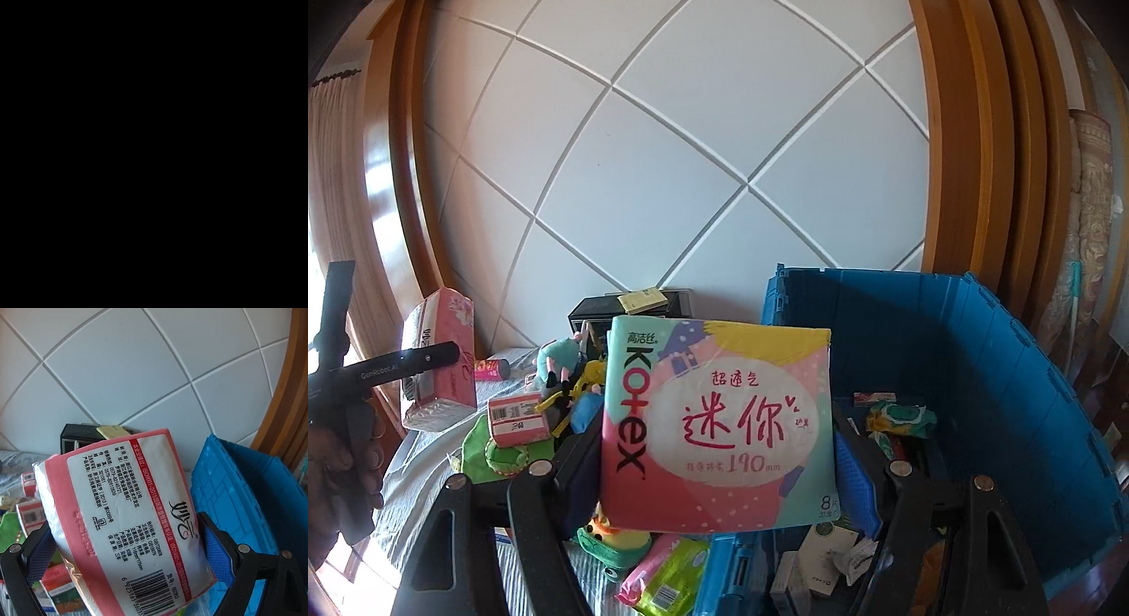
The pink tissue pack at [123, 524] is less than 2 in from camera, true?
a. Yes
b. No
Answer:
b
Can you tell how far point [58, 402] is from the camera?
a. 44.0 in
b. 12.4 in
c. 23.3 in
Answer:
c
Find the distance between point [125, 546] and the camera.
a. 3.2 in
b. 1.0 in
c. 0.5 in
d. 1.8 in
Answer:
a
